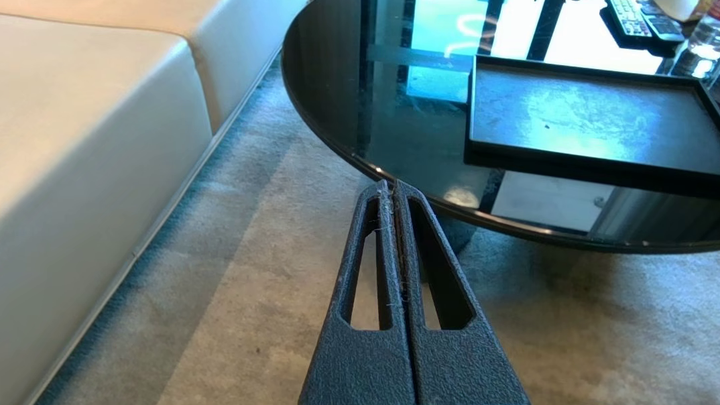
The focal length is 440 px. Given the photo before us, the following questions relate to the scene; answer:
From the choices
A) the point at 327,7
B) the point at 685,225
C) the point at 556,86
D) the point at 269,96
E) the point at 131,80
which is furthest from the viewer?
the point at 269,96

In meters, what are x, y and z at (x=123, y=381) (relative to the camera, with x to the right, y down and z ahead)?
(-0.445, 0.338, 0.799)

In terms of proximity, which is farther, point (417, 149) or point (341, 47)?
point (341, 47)

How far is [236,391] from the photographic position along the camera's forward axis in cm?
78.9

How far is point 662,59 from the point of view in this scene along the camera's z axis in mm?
800

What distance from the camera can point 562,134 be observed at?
61.6 centimetres

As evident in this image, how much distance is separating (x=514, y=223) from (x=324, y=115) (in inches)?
12.18

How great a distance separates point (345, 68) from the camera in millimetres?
746

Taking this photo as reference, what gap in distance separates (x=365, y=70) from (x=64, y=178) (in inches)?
19.25

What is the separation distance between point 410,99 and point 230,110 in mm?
633

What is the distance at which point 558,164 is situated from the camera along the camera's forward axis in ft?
1.892

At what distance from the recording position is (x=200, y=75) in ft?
3.243

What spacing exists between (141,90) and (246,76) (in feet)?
1.550

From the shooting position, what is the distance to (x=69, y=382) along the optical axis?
0.796 metres

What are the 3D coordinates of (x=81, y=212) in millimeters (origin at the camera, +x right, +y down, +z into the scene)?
(-435, 17, 673)

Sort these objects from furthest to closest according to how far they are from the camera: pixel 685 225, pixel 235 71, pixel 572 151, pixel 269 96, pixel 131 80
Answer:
pixel 269 96 → pixel 235 71 → pixel 131 80 → pixel 572 151 → pixel 685 225

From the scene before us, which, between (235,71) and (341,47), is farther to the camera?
(235,71)

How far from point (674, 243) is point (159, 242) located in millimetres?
1010

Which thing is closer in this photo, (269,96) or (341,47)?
(341,47)

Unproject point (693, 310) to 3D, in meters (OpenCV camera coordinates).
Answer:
(0.717, 0.232, 0.937)

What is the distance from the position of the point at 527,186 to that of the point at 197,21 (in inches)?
31.04

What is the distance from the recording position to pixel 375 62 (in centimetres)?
76.4

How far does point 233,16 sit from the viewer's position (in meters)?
1.094
